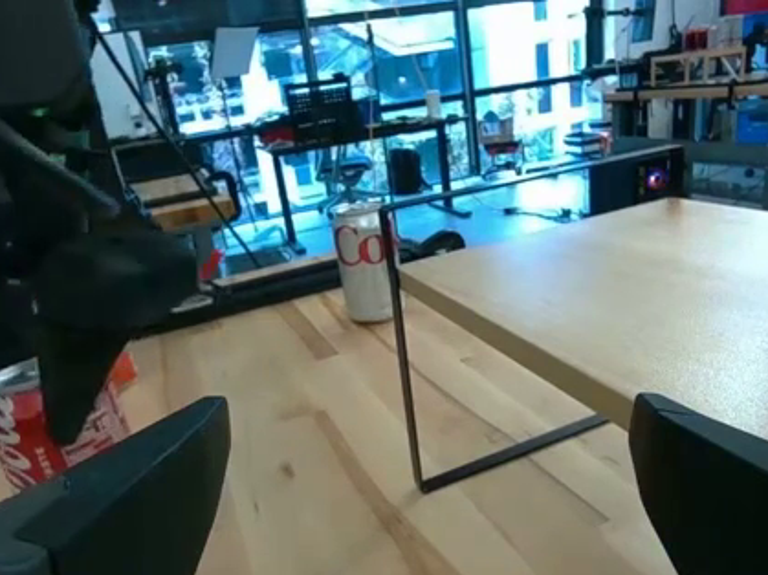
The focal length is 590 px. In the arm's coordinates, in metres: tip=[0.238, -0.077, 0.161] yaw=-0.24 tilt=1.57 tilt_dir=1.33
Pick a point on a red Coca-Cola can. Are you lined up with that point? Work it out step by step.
Red Coca-Cola can: pixel (30, 455)
Going straight down, the gripper lands: below the picture
Offset right in the picture ≈ -0.209 m
Offset up in the picture ≈ 0.164 m
Picture right, in the arm's axes = (cos(yaw), sin(yaw)) = (cos(-0.24), sin(-0.24)) = (0.971, -0.238)
Picture up, in the arm's axes = (-sin(yaw), cos(yaw)) = (0.238, 0.971)
Move = offset right × picture right + offset up × picture up = -0.209 × (0.971, -0.238) + 0.164 × (0.238, 0.971) = (-0.164, 0.209) m
New position = tip + move = (0.238, -0.077) + (-0.164, 0.209) = (0.074, 0.132) m
Distance to move = √((-0.164)² + 0.209²) = 0.266 m
Lined up (within 0.02 m)? 0.266 ≥ 0.02, so no
